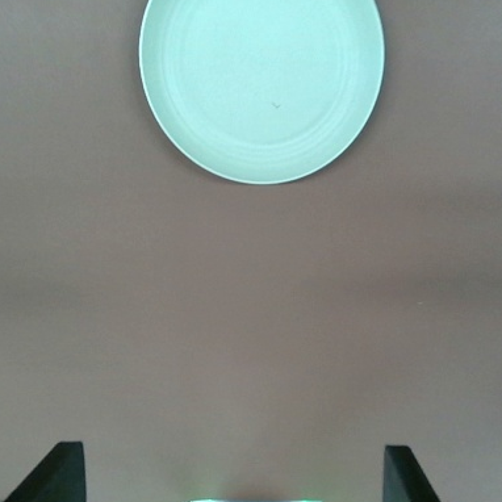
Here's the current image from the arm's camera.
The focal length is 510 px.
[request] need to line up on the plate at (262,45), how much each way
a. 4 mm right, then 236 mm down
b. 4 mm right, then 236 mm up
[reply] b.
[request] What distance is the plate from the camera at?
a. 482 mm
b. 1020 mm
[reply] a.
